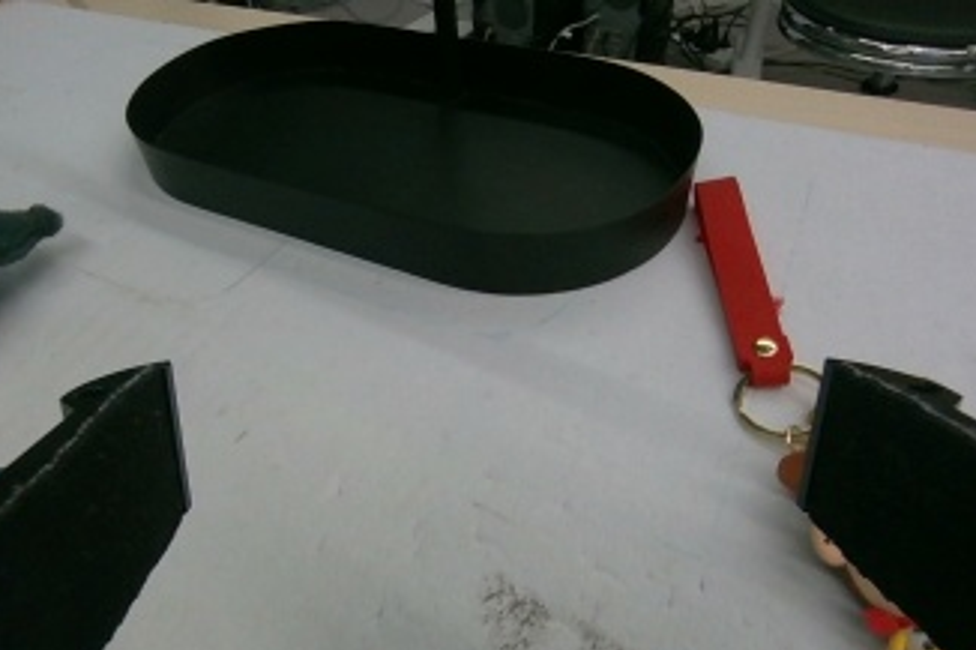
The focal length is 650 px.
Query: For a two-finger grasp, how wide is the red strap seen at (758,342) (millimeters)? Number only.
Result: 17
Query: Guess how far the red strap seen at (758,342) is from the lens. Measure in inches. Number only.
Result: 8.7
